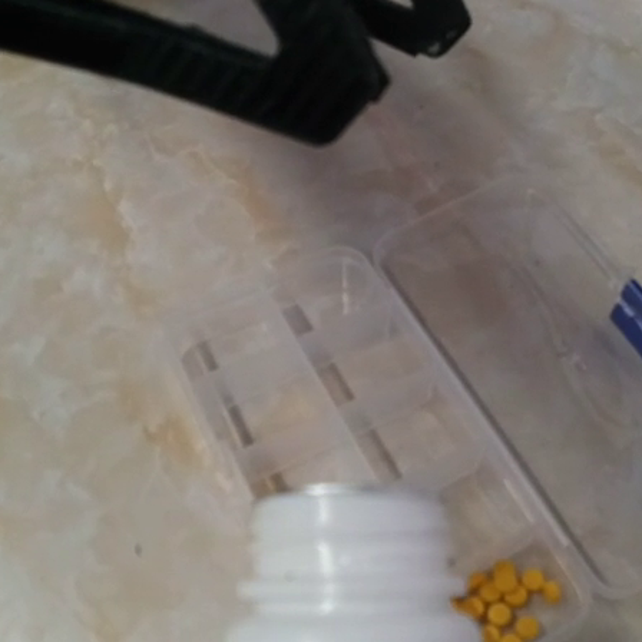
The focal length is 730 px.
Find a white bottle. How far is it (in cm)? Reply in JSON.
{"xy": [351, 588], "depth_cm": 7.9}
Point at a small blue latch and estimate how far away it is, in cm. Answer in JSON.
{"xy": [641, 321], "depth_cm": 21.5}
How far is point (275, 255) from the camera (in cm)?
24.3
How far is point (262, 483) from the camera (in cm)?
19.7
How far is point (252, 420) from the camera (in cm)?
20.8
